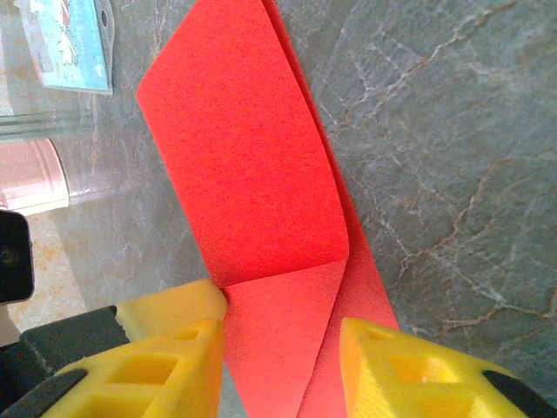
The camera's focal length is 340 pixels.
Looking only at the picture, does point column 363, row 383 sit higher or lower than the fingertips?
lower
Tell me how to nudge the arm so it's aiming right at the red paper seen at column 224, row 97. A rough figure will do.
2 cm left; 5 cm up
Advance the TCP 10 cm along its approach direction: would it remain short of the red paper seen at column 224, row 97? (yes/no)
no
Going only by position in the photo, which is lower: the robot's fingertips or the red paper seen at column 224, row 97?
the robot's fingertips
